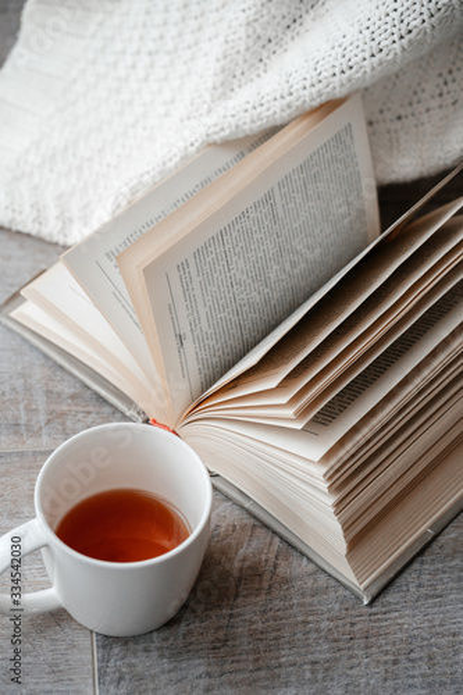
(1) Camera-to-amber colored tea at x=123, y=526 range, in mm?
Solution: Its depth is about 584 mm.
(2) Camera-to-rim of mug at x=135, y=562 range, in mm?
Solution: Its depth is about 543 mm.
(3) Camera-to-book page at x=259, y=257 range, in mm?
Solution: Its depth is about 666 mm.
(4) Camera-to-spot at pixel x=269, y=478 range, in mm?
Solution: Its depth is about 618 mm.
